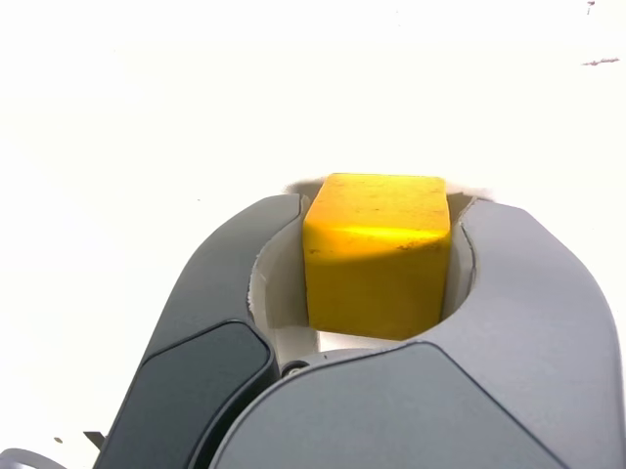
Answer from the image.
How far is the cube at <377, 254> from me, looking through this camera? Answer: The range from the camera to the cube at <377, 254> is 101 millimetres.
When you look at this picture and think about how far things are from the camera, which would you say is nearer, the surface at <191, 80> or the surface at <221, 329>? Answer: Checking the surface at <191, 80> against the surface at <221, 329>, the one with less depth is the surface at <221, 329>.
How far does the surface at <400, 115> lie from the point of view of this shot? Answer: From the viewpoint of this photo, the surface at <400, 115> is 123 millimetres away.
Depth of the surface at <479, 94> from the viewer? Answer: The surface at <479, 94> appears at a camera distance of 114 millimetres.
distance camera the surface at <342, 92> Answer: The camera is separated from the surface at <342, 92> by 124 millimetres.
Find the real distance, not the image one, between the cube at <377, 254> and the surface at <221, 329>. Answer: In the real scene, the cube at <377, 254> and the surface at <221, 329> are separated by 47 millimetres, point to point.
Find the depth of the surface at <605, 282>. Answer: In this image, the depth of the surface at <605, 282> is roughly 134 millimetres.
